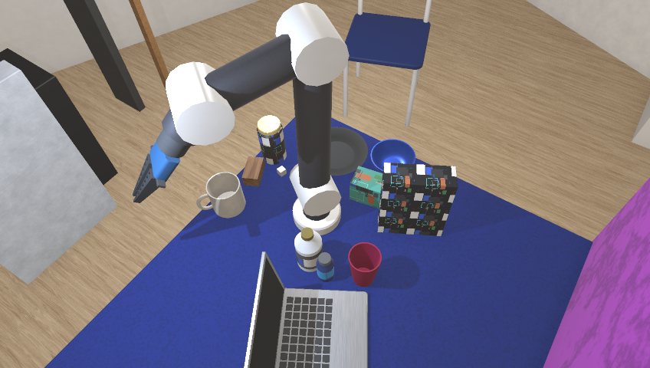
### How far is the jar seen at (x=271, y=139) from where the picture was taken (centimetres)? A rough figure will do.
Around 128cm.

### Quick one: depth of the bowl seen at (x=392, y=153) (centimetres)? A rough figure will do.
Around 138cm.

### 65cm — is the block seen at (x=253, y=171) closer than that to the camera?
No.

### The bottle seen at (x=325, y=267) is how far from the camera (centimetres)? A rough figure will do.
Around 109cm.

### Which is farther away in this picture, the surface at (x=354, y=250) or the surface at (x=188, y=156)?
The surface at (x=188, y=156).

